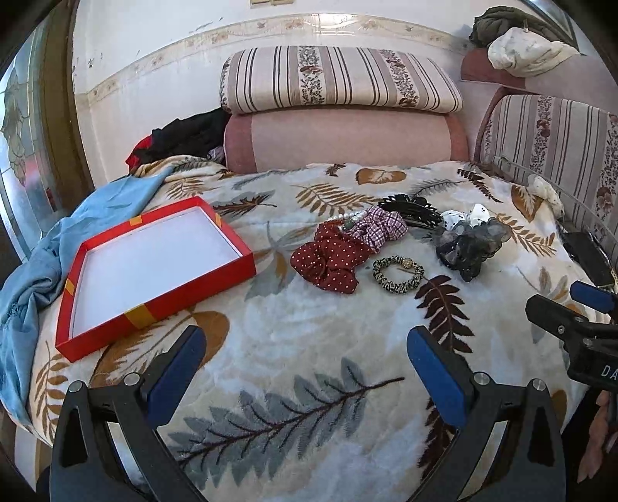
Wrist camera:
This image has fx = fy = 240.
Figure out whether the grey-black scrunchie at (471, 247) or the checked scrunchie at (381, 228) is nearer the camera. grey-black scrunchie
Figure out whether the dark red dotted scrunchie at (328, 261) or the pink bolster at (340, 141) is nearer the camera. dark red dotted scrunchie
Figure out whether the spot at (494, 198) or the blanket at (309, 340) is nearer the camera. blanket at (309, 340)
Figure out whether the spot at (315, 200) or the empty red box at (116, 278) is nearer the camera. empty red box at (116, 278)
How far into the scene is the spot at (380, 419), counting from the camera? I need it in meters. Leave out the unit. 0.130
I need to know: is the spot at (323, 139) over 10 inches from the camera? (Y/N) Y.
